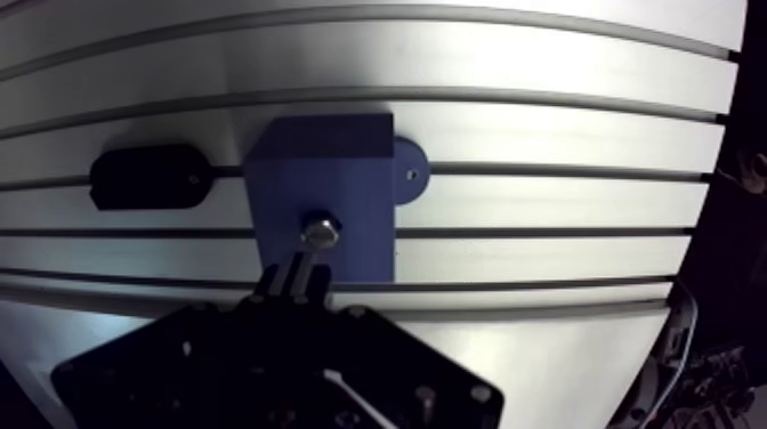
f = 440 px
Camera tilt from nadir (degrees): 31
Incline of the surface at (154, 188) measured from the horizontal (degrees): 10
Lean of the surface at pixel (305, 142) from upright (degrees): 0
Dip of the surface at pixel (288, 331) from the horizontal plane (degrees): 77
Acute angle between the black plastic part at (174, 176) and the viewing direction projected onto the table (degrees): 90
